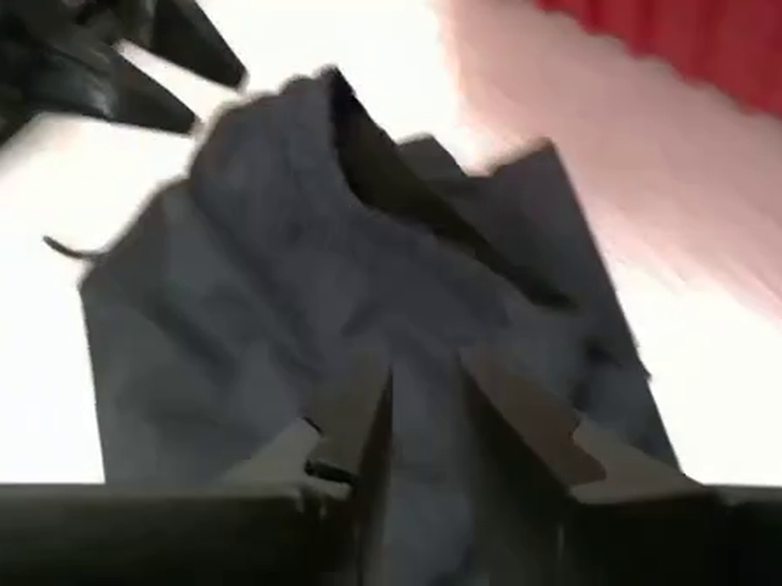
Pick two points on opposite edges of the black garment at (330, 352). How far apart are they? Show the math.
Actual size ≈ 28.1 cm
Edge pixels: (103, 446), (593, 244)
Size in pixels = √((593 - 103)² + (446 - 244)²) = 530 px
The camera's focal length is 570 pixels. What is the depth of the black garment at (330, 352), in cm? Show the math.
Distance from the camera = focal length × actual size / size in pixels = 570 × 28.1 / 530 = 30.2 cm
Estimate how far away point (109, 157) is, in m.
0.422
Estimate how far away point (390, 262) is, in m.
0.291
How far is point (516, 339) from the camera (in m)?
0.257
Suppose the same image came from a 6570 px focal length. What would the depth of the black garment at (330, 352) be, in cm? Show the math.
Distance from the camera = focal length × actual size / size in pixels = 6570 × 28.1 / 530 = 348.3 cm
